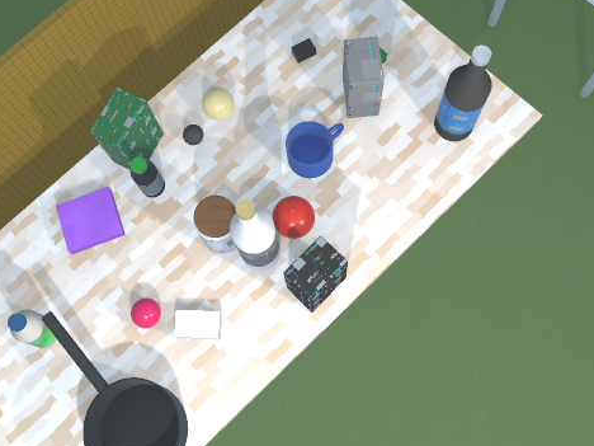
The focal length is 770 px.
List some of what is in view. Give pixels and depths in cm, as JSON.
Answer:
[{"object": "ball", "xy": [217, 103], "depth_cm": 151.9}, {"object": "bottle", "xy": [147, 177], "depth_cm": 144.3}, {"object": "box", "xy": [362, 76], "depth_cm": 141.4}]

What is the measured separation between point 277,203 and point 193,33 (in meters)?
0.583

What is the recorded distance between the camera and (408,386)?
2334mm

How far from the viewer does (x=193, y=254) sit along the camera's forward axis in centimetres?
150.5

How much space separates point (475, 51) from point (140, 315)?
0.751 m

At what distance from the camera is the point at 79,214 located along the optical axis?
1.505m

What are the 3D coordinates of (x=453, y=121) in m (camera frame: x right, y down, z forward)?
(0.292, -0.190, 1.456)

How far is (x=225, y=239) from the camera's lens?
140.4cm

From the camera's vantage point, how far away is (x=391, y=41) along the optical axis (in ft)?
5.282

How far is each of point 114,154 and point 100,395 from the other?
0.453 metres

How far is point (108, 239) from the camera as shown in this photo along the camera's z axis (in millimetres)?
1508

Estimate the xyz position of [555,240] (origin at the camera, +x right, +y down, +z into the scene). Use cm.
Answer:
(78.4, 5.1, 243.2)

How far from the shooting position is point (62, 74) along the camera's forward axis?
1.540m

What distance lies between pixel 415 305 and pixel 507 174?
51.4 cm

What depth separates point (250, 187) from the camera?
60.52 inches
